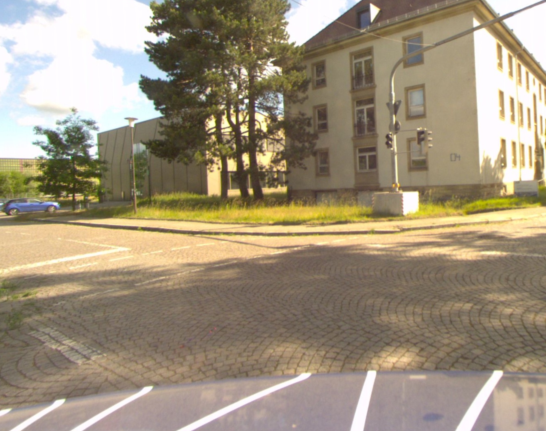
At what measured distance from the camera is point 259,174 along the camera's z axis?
2463 centimetres

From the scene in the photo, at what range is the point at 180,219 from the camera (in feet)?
63.6

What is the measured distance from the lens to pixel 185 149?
83.5 ft

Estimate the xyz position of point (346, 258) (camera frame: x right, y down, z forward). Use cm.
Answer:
(164, 94, 808)

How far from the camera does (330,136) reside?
28.6m

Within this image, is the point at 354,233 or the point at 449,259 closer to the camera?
the point at 449,259

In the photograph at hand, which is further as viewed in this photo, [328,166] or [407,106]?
[328,166]

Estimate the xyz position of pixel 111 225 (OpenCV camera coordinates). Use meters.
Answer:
(-7.20, 0.38, 20.52)

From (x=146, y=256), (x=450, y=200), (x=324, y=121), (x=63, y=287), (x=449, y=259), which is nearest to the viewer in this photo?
(x=449, y=259)

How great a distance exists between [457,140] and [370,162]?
6.97m

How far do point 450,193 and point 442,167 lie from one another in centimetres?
175

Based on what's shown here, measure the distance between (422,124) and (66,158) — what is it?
86.4ft

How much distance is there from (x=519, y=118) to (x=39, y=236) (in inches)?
1200

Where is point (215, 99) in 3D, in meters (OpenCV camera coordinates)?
(-3.23, -7.15, 24.23)

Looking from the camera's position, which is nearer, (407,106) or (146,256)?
(146,256)

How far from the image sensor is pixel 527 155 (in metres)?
27.6

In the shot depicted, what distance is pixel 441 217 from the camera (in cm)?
1351

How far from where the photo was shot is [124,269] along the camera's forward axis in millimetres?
9155

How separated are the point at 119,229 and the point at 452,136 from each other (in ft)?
60.3

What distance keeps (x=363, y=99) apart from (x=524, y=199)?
12955mm

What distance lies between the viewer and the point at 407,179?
2375cm

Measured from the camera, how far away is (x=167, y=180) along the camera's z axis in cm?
4786

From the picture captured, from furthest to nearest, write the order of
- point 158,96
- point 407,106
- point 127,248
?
point 158,96, point 407,106, point 127,248
